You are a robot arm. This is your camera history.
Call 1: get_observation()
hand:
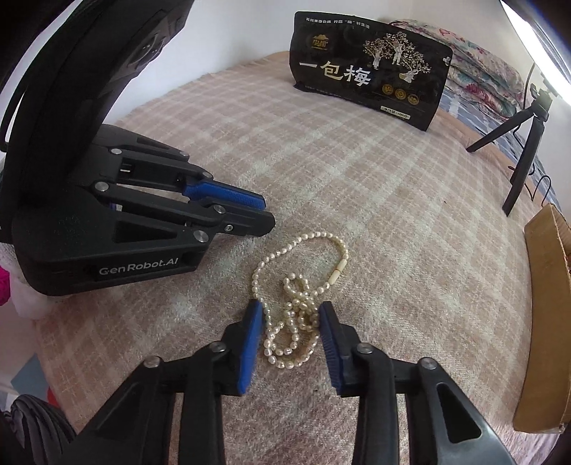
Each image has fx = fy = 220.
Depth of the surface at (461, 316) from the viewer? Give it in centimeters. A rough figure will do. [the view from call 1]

11 cm

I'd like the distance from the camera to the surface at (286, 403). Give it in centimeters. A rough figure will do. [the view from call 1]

10 cm

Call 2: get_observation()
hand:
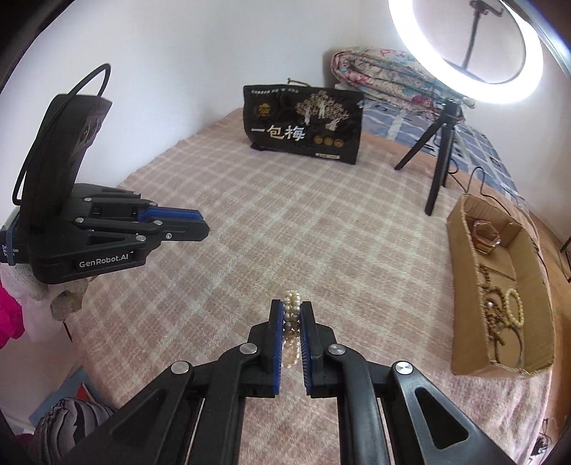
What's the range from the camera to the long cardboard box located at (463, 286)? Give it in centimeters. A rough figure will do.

19 cm

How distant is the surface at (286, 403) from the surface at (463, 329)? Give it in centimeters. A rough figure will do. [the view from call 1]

13 cm

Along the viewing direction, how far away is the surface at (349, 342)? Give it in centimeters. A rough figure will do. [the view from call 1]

8 cm

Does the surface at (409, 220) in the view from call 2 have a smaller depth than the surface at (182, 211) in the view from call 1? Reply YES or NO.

NO

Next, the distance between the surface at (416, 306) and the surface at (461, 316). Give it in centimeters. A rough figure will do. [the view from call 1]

4 cm

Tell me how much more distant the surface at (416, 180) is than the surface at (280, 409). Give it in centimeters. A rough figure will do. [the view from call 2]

21 cm

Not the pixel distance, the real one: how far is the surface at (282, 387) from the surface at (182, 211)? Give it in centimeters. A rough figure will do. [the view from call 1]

10 cm

